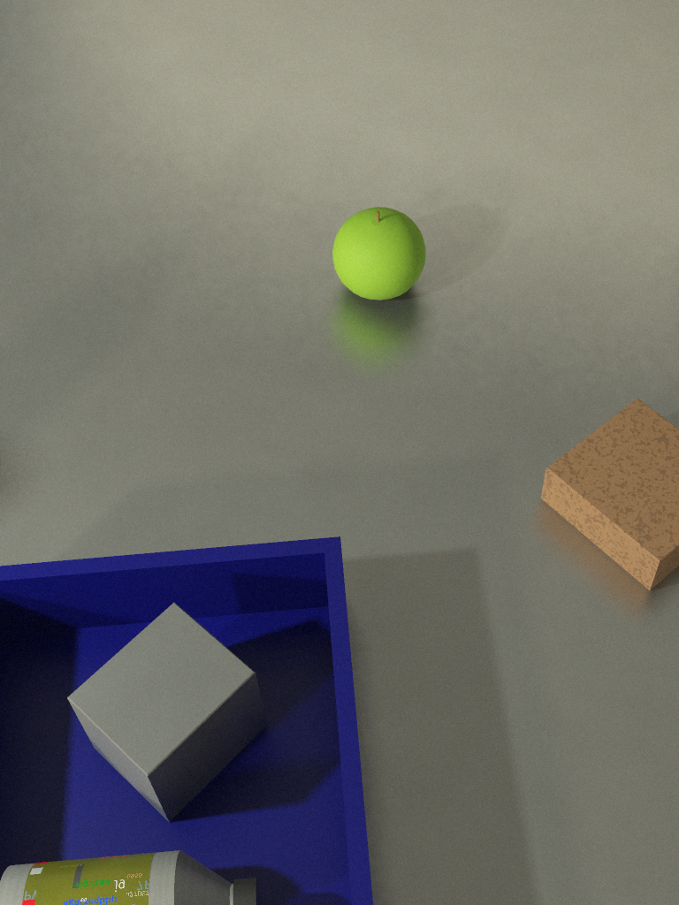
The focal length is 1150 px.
Prompt: What's the depth to the surface at (635, 113)? Use cm. Just the number.
Response: 113.6

Prompt: Depth of the box at (624, 491) from the viewer? Use cm. Just the number.
Response: 82.1

Prompt: Distance of the surface at (241, 352) from the lens? Use cm. Just the number.
Response: 97.0

Prompt: delta depth the surface at (637, 42) vs the surface at (331, 572)? Use cm. Just the number.
Response: 45.5

Prompt: depth of the surface at (629, 425)
Use cm. Just the number.
Response: 85.6

